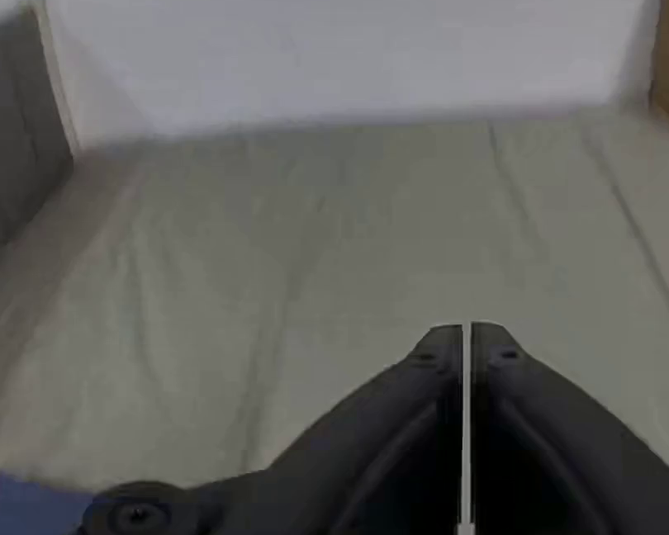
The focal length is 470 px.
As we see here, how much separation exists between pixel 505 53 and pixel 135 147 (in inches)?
35.76

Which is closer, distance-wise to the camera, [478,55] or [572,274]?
[572,274]

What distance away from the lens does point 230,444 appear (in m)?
0.477

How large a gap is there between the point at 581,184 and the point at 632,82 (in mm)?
524

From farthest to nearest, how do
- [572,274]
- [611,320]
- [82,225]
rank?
[82,225] → [572,274] → [611,320]

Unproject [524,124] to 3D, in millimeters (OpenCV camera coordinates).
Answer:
(421, -312, 948)

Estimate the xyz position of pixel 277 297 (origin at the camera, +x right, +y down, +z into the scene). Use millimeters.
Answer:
(-77, 41, 635)

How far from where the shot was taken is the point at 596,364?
47.2cm

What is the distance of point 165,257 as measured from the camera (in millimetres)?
728

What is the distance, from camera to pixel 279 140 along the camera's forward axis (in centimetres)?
100.8

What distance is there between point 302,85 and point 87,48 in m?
0.541

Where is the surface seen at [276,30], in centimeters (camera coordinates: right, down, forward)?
(-14.7, -49.7, 92.9)

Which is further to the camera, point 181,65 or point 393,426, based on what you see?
point 181,65

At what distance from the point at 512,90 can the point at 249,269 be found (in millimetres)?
755

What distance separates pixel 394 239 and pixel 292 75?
1.699ft

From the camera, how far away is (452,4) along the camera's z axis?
0.877 m

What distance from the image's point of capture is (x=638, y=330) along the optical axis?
0.489 meters

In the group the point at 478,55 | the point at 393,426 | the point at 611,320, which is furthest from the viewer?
the point at 478,55

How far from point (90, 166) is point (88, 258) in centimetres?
37.3

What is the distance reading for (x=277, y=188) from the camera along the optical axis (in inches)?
33.36

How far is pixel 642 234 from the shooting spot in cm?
61.1

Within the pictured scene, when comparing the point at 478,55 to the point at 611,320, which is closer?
the point at 611,320

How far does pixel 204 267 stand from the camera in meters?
0.699
